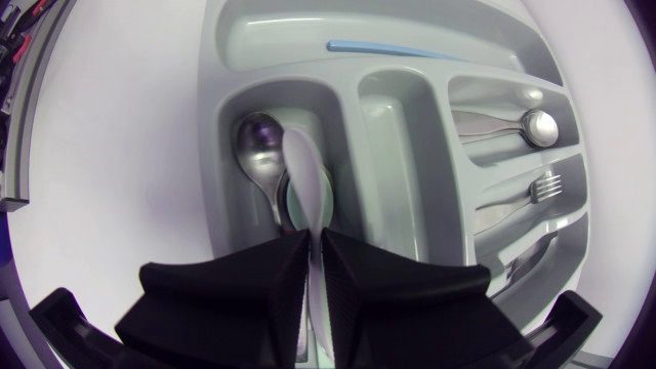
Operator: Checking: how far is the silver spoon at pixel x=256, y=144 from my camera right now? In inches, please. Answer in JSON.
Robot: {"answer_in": 4.3}
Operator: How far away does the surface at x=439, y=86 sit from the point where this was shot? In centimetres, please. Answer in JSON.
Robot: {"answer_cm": 10.5}
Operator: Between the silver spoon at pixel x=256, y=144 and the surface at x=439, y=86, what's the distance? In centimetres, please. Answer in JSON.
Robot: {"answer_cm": 9.8}
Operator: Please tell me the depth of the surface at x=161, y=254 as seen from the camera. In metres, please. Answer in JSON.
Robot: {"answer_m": 0.115}
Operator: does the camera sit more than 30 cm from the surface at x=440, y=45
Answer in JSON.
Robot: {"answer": false}
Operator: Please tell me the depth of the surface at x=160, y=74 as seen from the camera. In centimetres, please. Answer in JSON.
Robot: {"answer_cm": 12.7}
